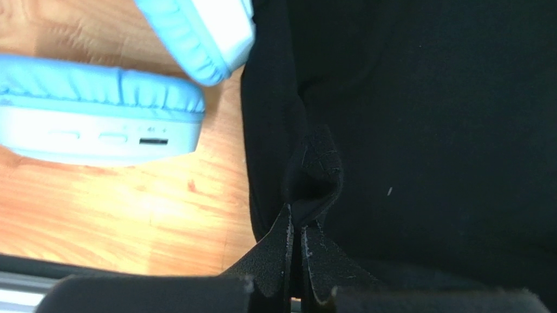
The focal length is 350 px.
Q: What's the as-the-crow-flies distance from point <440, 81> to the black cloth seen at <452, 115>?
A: 3.3 cm
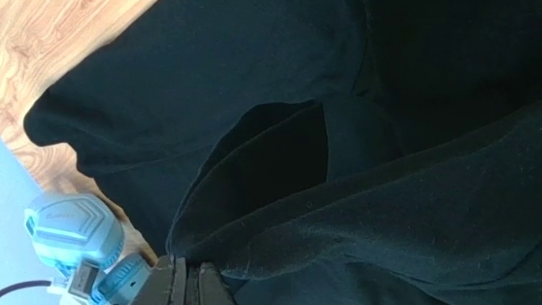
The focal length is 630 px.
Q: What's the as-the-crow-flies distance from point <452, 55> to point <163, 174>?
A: 36.3 cm
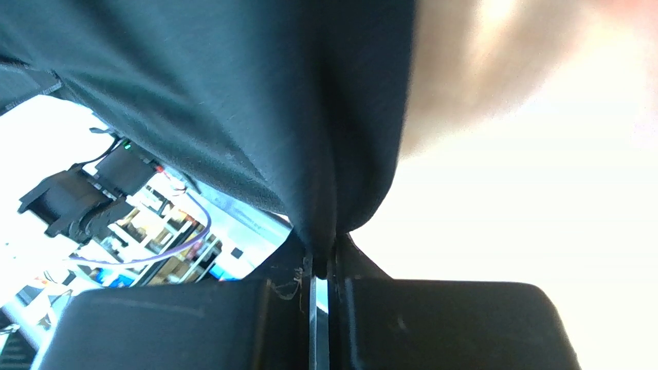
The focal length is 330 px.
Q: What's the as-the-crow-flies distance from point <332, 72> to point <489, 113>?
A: 4.4 cm
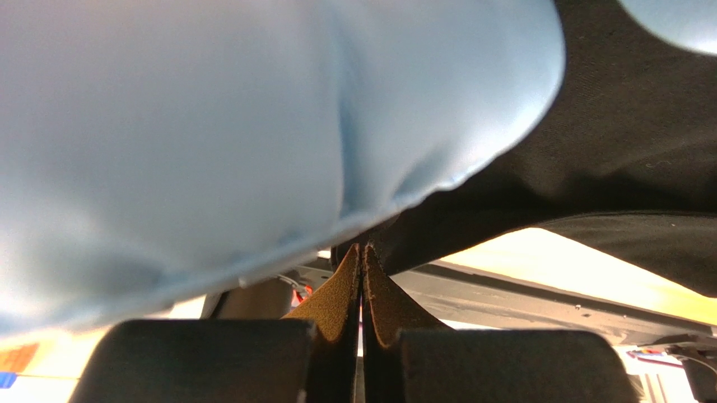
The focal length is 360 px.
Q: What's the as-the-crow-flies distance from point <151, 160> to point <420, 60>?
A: 7.9 cm
